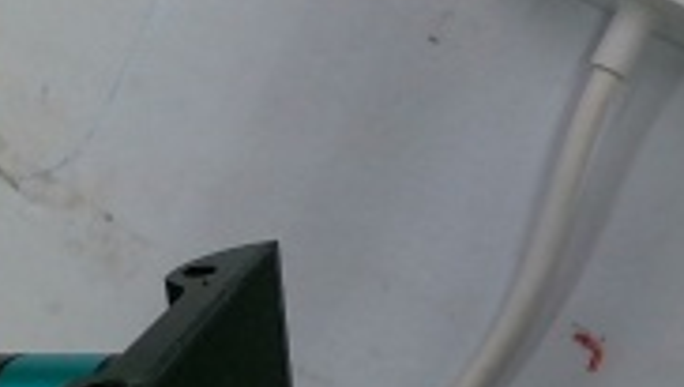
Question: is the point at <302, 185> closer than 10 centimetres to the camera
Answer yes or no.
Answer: No

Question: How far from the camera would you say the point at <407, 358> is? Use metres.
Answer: ~0.222 metres

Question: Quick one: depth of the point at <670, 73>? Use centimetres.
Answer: ~20.7 centimetres

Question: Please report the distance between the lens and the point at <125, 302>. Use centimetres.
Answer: ~24.6 centimetres

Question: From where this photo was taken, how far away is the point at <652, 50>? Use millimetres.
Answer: ~209 millimetres

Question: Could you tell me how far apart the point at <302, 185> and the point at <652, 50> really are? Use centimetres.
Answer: ~10.1 centimetres

